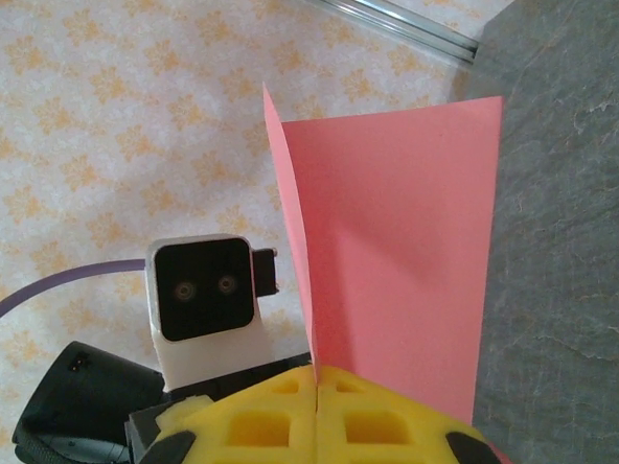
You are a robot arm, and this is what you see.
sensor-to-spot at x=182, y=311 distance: 16.9 cm.
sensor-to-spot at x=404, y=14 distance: 66.0 cm.
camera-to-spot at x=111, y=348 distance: 62.5 cm.
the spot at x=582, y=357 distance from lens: 28.1 cm.
